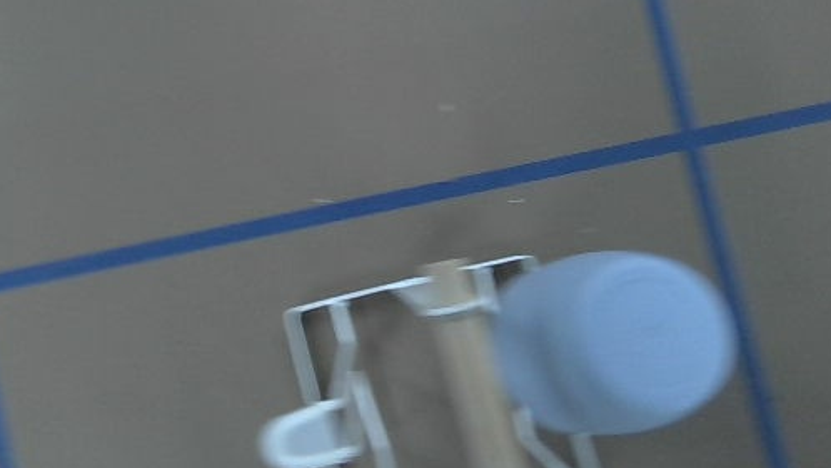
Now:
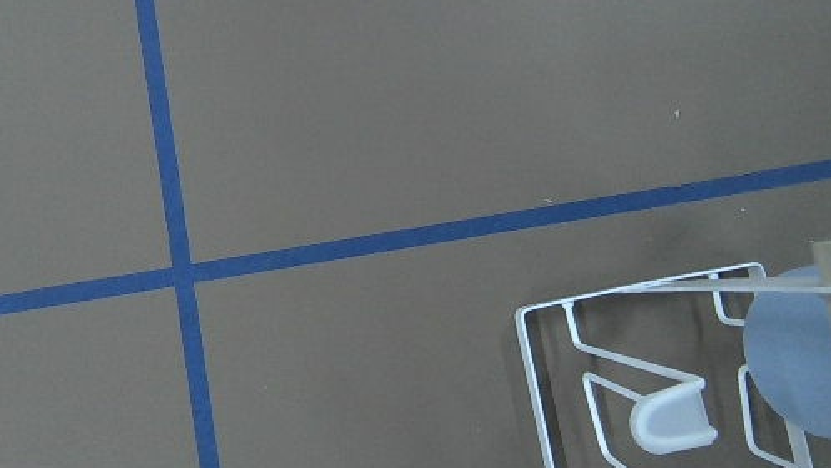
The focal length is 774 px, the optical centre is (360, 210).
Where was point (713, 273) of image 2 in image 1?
[484, 266]
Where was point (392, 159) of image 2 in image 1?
[168, 167]
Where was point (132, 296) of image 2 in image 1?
out of view
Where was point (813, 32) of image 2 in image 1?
[588, 20]
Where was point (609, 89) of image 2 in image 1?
[383, 87]
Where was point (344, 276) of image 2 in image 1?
[123, 285]
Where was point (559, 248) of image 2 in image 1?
[335, 247]
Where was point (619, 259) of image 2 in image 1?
[395, 256]
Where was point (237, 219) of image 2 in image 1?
[16, 233]
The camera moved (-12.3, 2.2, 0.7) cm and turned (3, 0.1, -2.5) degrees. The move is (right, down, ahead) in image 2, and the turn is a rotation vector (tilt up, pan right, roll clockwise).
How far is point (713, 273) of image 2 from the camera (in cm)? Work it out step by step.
Match in image 1: (484, 266)
Lens distortion: small
Corrected for the turn = (484, 266) rotated by (-3, -0.1, 2.5) degrees = (480, 312)
Shift in x = 480 - 713 = -233 px
Pixels from centre = 480 - 360 = 120 px
Depth = (focal length * move right - pixels from centre * move ahead) / shift = (774 * (-12.3) - 120 * 0.7) / (-233) = (-9520.2 - 84) / (-233) = -9604.2 / (-233) = 41.2 cm
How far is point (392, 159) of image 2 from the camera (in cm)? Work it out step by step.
Match in image 1: (168, 167)
Lens distortion: small
Corrected for the turn = (168, 167) rotated by (-3, -0.1, 2.5) degrees = (168, 199)
Shift in x = 168 - 392 = -224 px
Pixels from centre = 168 - 360 = -192 px
Depth = (focal length * move right - pixels from centre * move ahead) / shift = (774 * (-12.3) - (-192) * 0.7) / (-224) = (-9520.2 - (-134.4)) / (-224) = -9385.8 / (-224) = 41.9 cm
